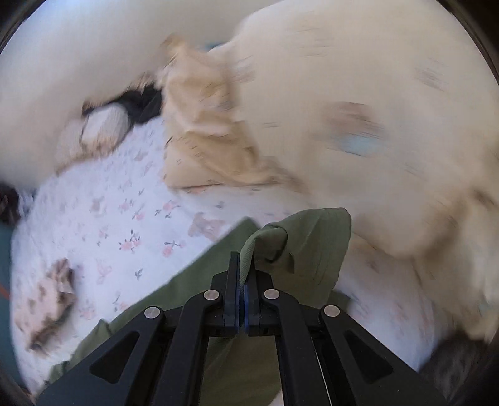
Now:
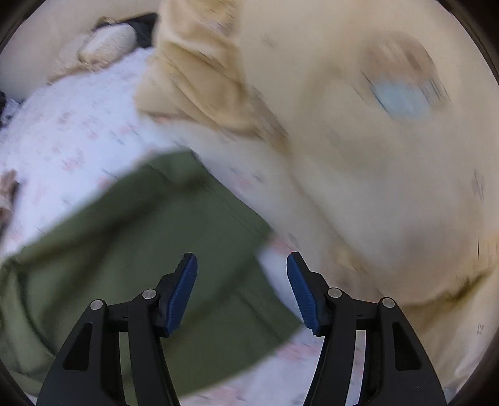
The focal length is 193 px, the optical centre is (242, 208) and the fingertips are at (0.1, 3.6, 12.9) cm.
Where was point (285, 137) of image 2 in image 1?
[299, 182]
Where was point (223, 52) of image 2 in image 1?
[230, 127]
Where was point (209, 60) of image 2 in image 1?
[223, 137]
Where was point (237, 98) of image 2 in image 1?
[252, 160]
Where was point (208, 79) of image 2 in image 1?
[226, 152]
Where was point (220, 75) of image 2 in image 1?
[234, 147]
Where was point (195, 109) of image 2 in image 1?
[222, 176]
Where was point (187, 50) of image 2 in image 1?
[204, 134]
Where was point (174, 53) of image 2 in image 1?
[192, 138]
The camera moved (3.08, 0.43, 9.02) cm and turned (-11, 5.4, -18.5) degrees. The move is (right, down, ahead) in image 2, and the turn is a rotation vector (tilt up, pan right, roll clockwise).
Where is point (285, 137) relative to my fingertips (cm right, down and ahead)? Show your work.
Same point in image 1: (299, 182)
Lens distortion: too large to triangulate
Estimated depth ≈ 15.6 cm
Right of the camera ≈ 3.7 cm
Down from the camera ≈ -6.1 cm
Offset = (right, down, depth) − fingertips = (3.7, -6.1, 15.6) − (0.1, 3.6, 12.9) = (3.6, -9.7, 2.7) cm
Would the fingertips close on that exact spot? no
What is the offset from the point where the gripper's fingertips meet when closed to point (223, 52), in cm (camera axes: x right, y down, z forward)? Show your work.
Same point in image 1: (230, 127)
Lens distortion: too large to triangulate
Estimated depth ≈ 18.6 cm
Right of the camera ≈ -2.4 cm
Down from the camera ≈ -19.9 cm
Offset = (right, down, depth) − fingertips = (-2.4, -19.9, 18.6) − (0.1, 3.6, 12.9) = (-2.5, -23.5, 5.7) cm
Would the fingertips close on that exact spot? no
